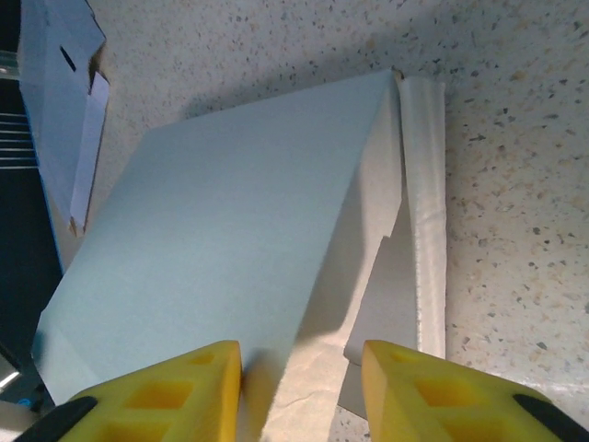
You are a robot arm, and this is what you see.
Q1. From where the camera stands, is the spot at pixel 456,288 or the spot at pixel 271,423 closer?
A1. spot at pixel 271,423

Q2. Camera distance of the spot at pixel 51,133? Report lengths in inches. Digits only.
A2. 19.4

Q3. Report the depth value at the spot at pixel 432,59. Report lengths in inches. Digits only.
A3. 5.4

Q4. Depth reading at the spot at pixel 323,63? Report lengths in inches. Digits only.
A4. 6.8

Q5. Estimate depth: the spot at pixel 161,183. Report lengths in inches. Digits only.
A5. 7.5

Q6. Could you check if the spot at pixel 396,55 is closer to the camera than 10 inches? True or false?
A6. True

Q7. Give me the direct distance from the spot at pixel 396,55 to the spot at pixel 323,63. Report lengths in inches. Digits only.
A7. 1.6

